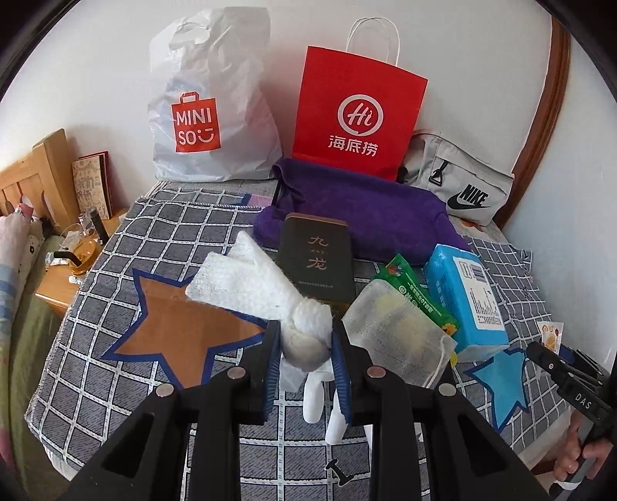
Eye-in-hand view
Prompt: Which is nearer to us in this shot, the white Miniso bag @ column 208, row 116 or the dark book @ column 316, row 258?
Response: the dark book

Prompt: Is the grey Nike bag @ column 459, row 181 located more distant from the camera compared to the fluffy white cloth @ column 251, row 281?
Response: yes

Prompt: How far is the green packet @ column 409, row 285 from where the picture was taken in cm?
Response: ~27.1 centimetres

Prompt: I'm wondering how far the red paper bag @ column 359, row 116 is from the blue tissue pack @ column 469, row 293. I need it in cm.
Response: ~34.5 centimetres

